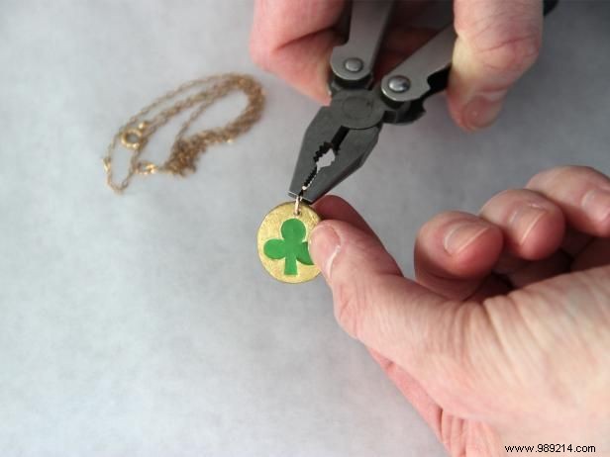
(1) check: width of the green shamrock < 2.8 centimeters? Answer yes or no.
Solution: Yes.
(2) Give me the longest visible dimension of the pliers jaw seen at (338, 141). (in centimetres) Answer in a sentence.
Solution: Measured end to end, the pliers jaw seen at (338, 141) is approximately 4 centimeters.
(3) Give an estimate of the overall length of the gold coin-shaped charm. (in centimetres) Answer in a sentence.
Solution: Physically, the gold coin-shaped charm is about 2 centimeters in length.
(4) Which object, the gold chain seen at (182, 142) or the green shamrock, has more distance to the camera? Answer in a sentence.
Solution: From the camera's viewpoint, the farther of the gold chain seen at (182, 142) and the green shamrock is the gold chain.
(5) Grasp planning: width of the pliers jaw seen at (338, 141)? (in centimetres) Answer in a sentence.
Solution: The real width of the pliers jaw seen at (338, 141) is roughly 2 centimeters.
